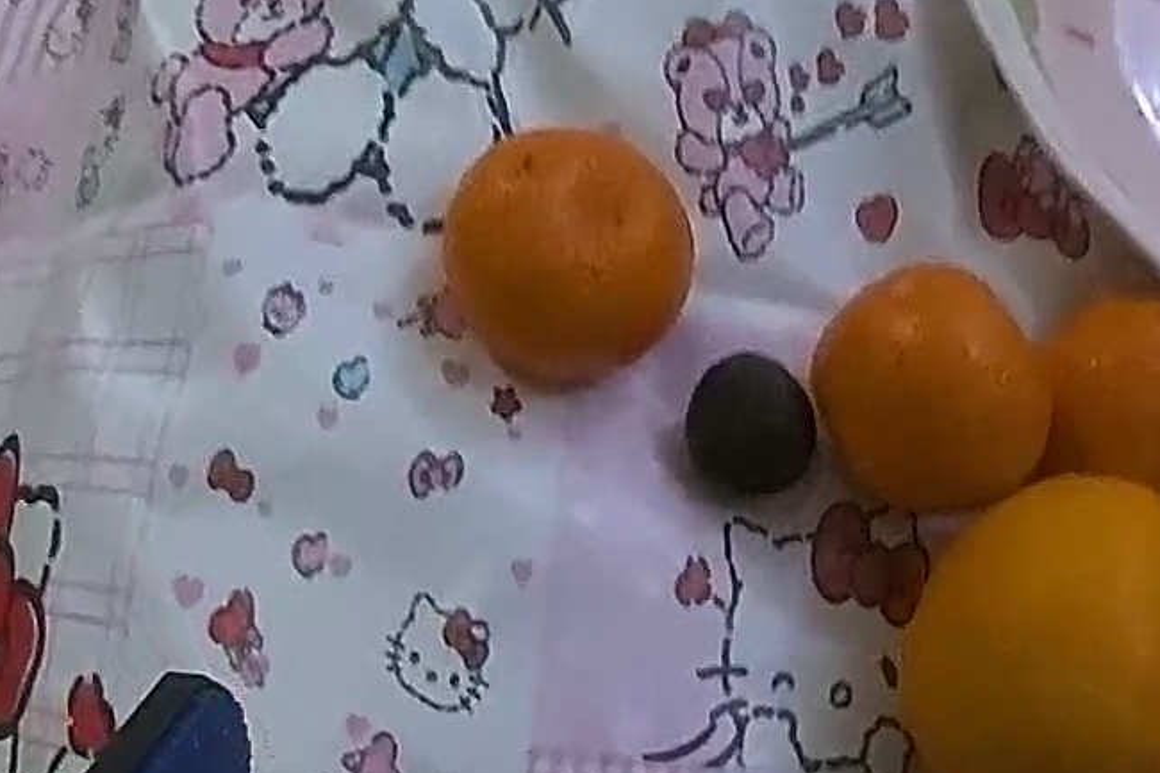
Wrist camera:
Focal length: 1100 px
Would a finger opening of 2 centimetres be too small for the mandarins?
yes

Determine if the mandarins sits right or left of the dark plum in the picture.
left

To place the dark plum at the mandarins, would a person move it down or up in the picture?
up

